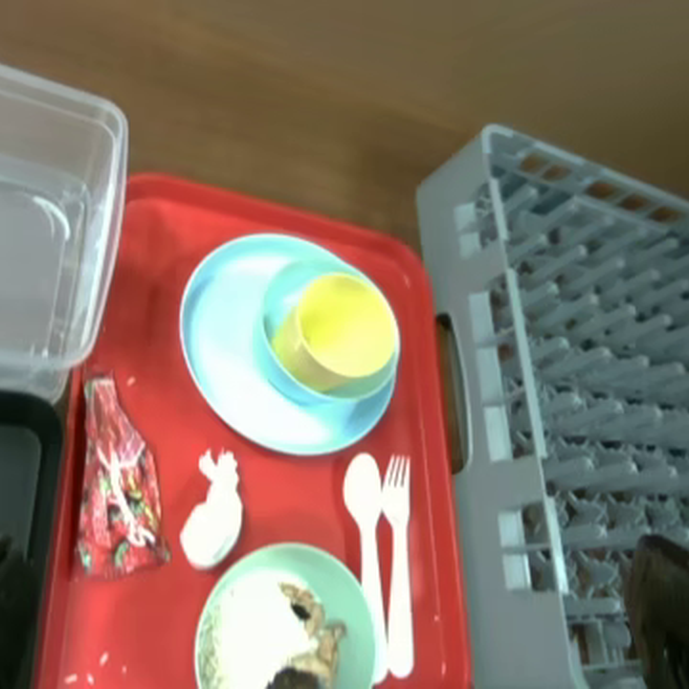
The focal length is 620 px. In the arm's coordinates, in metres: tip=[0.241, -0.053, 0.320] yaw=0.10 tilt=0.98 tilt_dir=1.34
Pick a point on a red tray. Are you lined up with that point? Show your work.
Red tray: at (127, 619)
Going straight down, the gripper lands at: (78, 620)
Error right in the image ≈ 0.028 m
Error up in the image ≈ 0.001 m
Image right, in the arm's axes = (cos(yaw), sin(yaw)) = (cos(0.10), sin(0.10)) = (0.995, 0.100)
Image up, in the arm's axes = (-sin(yaw), cos(yaw)) = (-0.100, 0.995)
Move = error right · image right + error up · image up = 0.028 · (0.995, 0.100) + 0.001 · (-0.100, 0.995) = (0.028, 0.004) m
Goal = tip + move = (0.241, -0.053) + (0.028, 0.004) = (0.269, -0.049) m
Length of the move = √(0.028² + 0.004²) = 0.028 m
Lined up (within 0.02 m)? 0.028 ≥ 0.02, so no
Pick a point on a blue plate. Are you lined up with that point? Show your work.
Blue plate: at (288, 427)
Going straight down, the gripper lands at: (78, 620)
Error right in the image ≈ 0.126 m
Error up in the image ≈ 0.137 m
Image right, in the arm's axes = (cos(yaw), sin(yaw)) = (cos(0.10), sin(0.10)) = (0.995, 0.100)
Image up, in the arm's axes = (-sin(yaw), cos(yaw)) = (-0.100, 0.995)
Move = error right · image right + error up · image up = 0.126 · (0.995, 0.100) + 0.137 · (-0.100, 0.995) = (0.112, 0.149) m
Goal = tip + move = (0.241, -0.053) + (0.112, 0.149) = (0.353, 0.096) m
Length of the move = √(0.112² + 0.149²) = 0.186 m
Lined up (within 0.02 m)? 0.186 ≥ 0.02, so no
